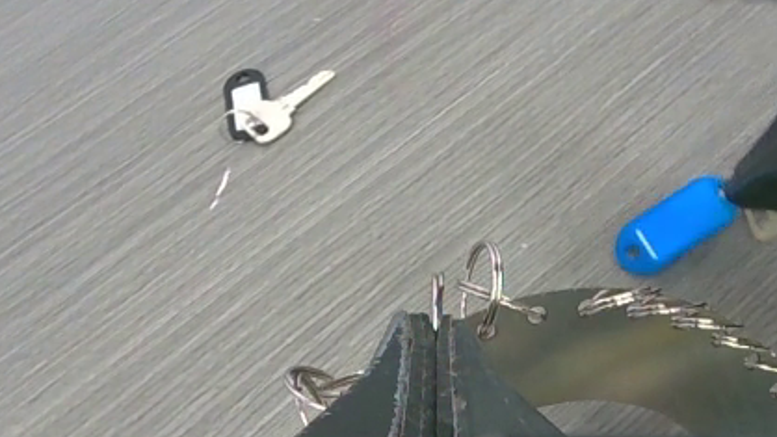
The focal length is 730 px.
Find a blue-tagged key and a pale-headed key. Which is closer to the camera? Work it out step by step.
Blue-tagged key: at (696, 212), depth ~ 26.5 cm
Pale-headed key: at (270, 116), depth ~ 35.2 cm
Comparison: 26.5 < 35.2
Closer: blue-tagged key
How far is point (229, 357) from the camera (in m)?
0.29
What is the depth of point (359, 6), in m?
0.39
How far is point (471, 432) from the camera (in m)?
0.09
